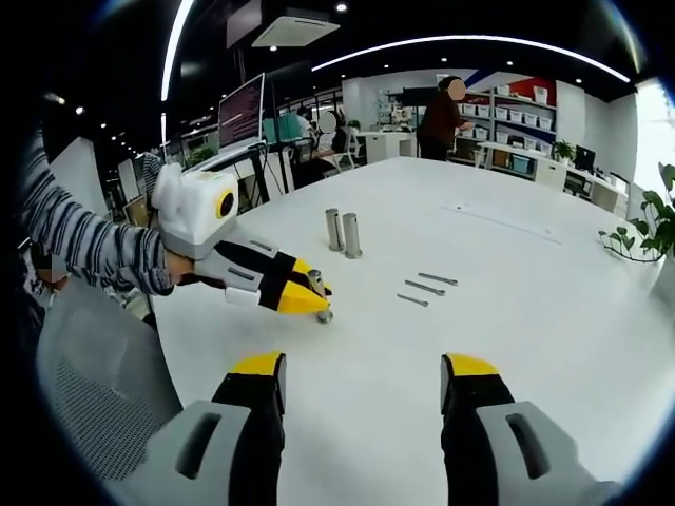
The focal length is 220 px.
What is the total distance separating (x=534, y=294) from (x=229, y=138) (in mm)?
981

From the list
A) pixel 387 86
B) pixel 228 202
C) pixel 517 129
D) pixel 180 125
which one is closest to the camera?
pixel 228 202

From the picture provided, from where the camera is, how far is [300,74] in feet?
4.522

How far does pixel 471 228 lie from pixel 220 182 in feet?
1.342

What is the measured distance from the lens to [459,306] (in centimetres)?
23.2

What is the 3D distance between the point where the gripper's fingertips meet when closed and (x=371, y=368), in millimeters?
71

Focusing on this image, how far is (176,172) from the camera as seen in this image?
0.426 feet

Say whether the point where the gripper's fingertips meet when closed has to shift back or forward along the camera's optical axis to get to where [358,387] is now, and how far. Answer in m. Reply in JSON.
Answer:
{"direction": "forward", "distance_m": 0.044}

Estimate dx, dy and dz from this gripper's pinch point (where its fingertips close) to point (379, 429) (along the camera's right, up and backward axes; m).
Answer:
(0.018, -0.071, -0.009)

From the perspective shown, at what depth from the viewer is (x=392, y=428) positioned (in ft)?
0.439

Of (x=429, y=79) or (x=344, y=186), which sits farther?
(x=429, y=79)

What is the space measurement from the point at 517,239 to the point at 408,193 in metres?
0.311

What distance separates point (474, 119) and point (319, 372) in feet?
17.955

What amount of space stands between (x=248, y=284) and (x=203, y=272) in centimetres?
4.3

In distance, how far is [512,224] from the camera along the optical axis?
388 millimetres

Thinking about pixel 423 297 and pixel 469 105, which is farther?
pixel 469 105

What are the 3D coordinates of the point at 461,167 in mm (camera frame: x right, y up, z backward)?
(495, 408, -857)

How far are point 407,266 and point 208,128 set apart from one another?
19.576ft

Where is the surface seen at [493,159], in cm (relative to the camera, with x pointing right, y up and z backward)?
(294.6, 203.8, -362.6)

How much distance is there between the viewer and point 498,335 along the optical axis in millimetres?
188

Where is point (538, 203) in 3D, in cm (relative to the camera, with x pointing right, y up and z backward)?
(57.2, 16.5, -48.9)

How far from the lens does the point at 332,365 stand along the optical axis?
190 millimetres

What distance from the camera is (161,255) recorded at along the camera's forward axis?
0.500 ft

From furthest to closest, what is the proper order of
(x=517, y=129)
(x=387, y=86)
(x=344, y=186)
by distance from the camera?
(x=387, y=86) > (x=517, y=129) > (x=344, y=186)

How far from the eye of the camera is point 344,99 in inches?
194.33

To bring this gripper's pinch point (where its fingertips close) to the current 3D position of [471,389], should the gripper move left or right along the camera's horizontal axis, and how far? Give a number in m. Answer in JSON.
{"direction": "right", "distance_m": 0.044}
